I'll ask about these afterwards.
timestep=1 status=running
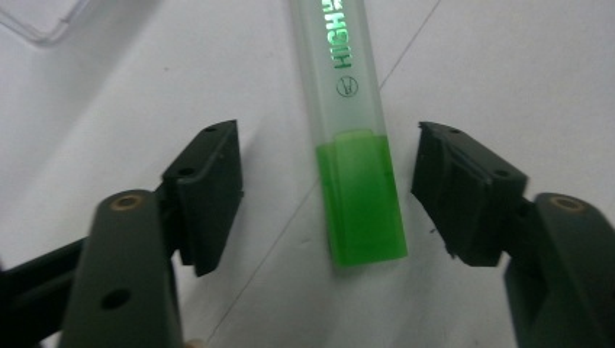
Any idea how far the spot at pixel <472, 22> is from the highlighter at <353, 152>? 2.9 inches
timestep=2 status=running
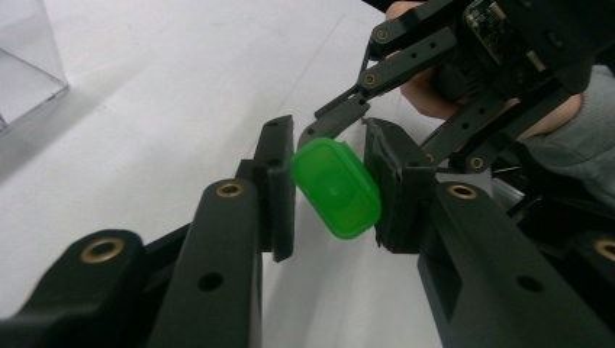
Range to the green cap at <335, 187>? 3.7 inches
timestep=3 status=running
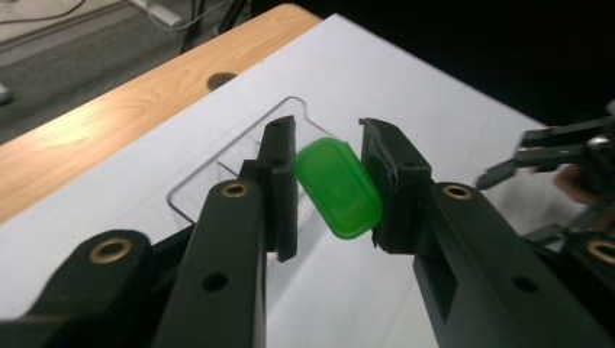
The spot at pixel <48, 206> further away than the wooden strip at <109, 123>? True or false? False
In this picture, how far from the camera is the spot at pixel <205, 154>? 12.7 inches
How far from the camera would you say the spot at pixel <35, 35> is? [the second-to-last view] 6.1 inches
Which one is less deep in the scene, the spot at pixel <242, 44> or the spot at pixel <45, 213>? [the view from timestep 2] The spot at pixel <45, 213>
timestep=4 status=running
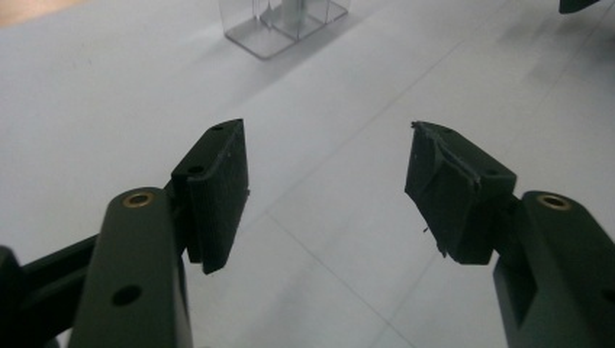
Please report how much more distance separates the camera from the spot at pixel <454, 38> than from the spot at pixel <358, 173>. 4.1 inches
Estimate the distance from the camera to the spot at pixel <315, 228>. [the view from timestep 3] 11.7 inches
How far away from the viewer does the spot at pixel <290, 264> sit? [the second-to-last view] 10.8 inches
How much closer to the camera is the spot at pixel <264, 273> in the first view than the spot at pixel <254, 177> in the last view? 3.9 inches
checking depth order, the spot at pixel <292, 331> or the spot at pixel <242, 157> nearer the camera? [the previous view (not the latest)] The spot at pixel <292, 331>
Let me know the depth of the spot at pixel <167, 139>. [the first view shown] 4.4 inches
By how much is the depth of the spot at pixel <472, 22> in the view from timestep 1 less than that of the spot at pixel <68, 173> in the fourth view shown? 3.2 inches
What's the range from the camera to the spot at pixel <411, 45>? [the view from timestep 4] 12.1 inches
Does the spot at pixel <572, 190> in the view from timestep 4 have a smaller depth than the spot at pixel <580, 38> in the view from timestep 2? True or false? False
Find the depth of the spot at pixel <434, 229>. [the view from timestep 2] 3.1 inches
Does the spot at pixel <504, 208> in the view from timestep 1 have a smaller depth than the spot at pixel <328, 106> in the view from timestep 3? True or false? True
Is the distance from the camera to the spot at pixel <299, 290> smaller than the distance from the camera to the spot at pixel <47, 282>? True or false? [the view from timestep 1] False
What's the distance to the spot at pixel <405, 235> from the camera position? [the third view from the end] 3.5 inches
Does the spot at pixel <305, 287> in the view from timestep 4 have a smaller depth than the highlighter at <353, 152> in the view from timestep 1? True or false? False
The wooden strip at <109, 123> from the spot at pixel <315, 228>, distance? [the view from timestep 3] 10.0 inches
